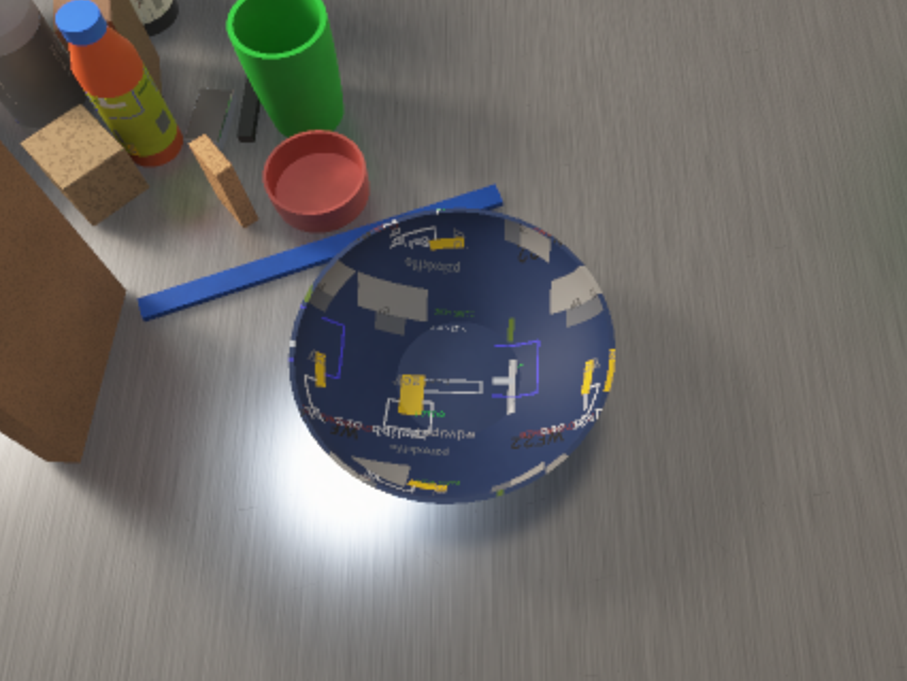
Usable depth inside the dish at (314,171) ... 2.4 cm
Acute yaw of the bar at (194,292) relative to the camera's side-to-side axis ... 19 degrees
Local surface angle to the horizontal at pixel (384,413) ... 32 degrees
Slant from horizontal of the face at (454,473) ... 38 degrees
